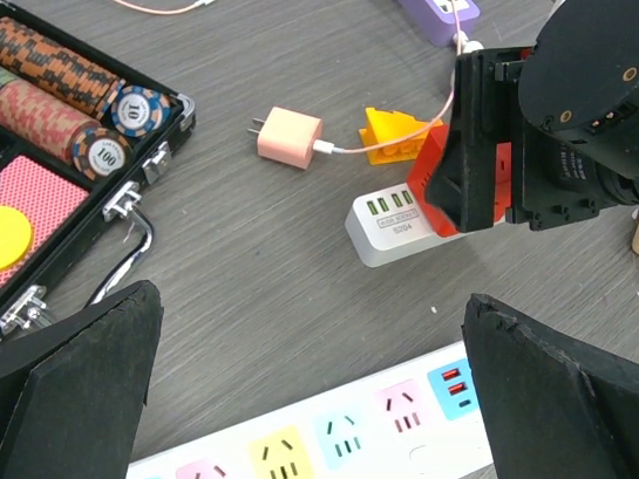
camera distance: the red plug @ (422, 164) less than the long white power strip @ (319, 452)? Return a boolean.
False
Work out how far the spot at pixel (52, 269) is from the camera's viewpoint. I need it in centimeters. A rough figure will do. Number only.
33
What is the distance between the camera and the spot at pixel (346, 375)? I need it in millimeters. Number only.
359
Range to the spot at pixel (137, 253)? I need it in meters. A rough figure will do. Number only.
0.37
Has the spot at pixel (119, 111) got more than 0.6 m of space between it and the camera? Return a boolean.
False
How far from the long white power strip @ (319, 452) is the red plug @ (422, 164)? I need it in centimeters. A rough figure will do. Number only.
21
